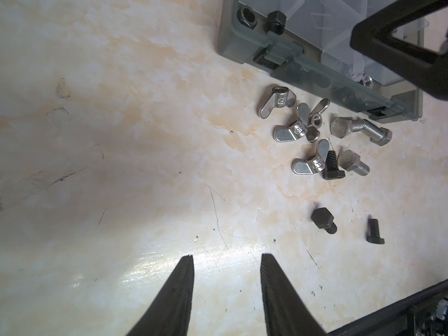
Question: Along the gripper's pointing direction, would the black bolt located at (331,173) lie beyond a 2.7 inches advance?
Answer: yes

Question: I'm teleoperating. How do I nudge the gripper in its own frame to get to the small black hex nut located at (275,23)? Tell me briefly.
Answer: You'd move 2 inches right, 5 inches up and 7 inches forward.

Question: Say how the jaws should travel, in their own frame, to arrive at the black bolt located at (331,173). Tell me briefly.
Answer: Shift 5 inches right, 1 inch down and 5 inches forward.

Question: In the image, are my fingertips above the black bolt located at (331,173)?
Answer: No.

